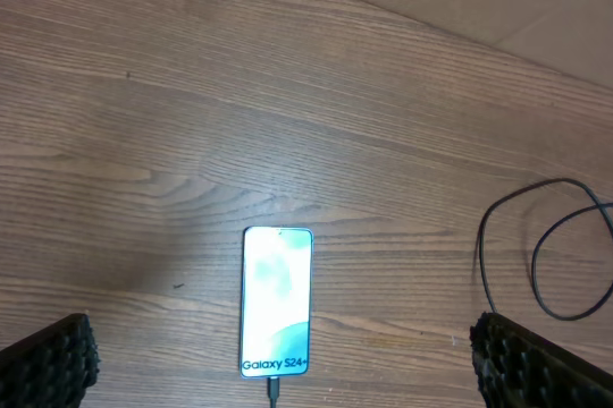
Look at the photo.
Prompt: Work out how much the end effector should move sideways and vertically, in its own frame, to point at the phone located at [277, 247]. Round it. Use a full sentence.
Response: The sideways and vertical offset from the gripper's axis to the phone located at [277, 247] is 0.01 m to the right and 0.14 m down.

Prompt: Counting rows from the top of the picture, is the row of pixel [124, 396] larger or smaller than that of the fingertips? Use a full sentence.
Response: The row number is larger for pixel [124, 396].

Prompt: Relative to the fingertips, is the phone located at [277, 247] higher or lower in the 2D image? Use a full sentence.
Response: The phone located at [277, 247] is higher in the 2D image.

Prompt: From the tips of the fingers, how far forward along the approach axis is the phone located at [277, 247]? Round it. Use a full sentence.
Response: To be level with the phone located at [277, 247], the gripper must still advance 0.26 m.

